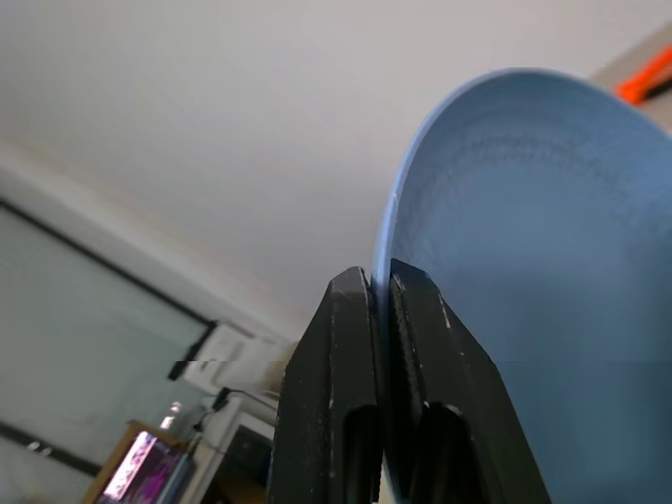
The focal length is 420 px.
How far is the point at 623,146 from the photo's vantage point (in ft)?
0.548

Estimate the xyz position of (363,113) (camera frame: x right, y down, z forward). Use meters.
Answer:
(0.064, -0.263, 0.793)

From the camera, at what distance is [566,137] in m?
0.159

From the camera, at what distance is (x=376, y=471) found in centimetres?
6.2

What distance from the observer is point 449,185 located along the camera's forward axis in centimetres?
13.0

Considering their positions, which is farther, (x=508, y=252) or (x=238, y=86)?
(x=238, y=86)

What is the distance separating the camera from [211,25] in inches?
30.46

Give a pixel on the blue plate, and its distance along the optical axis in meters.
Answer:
[524, 264], 0.148 meters

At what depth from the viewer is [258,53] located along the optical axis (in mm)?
784

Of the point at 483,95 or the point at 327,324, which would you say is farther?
the point at 483,95

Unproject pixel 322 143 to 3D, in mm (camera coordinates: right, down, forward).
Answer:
(-16, -226, 868)

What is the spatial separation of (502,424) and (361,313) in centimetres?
2.7

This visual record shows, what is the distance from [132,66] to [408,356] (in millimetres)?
1017

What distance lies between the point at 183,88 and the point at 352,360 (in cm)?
95.4

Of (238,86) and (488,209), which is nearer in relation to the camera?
(488,209)

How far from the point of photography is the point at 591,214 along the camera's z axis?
0.552ft

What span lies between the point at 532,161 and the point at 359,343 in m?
0.121

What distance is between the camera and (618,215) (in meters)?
0.171
